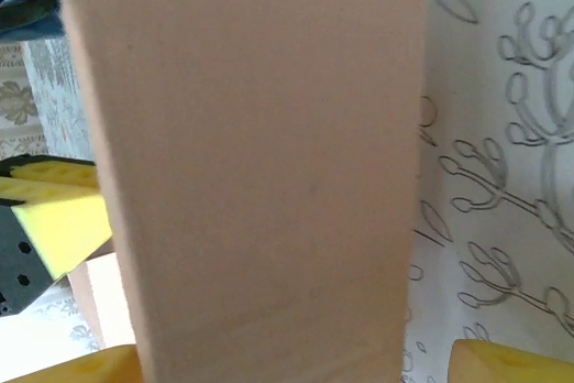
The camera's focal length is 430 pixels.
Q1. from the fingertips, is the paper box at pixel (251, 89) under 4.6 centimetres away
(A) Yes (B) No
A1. B

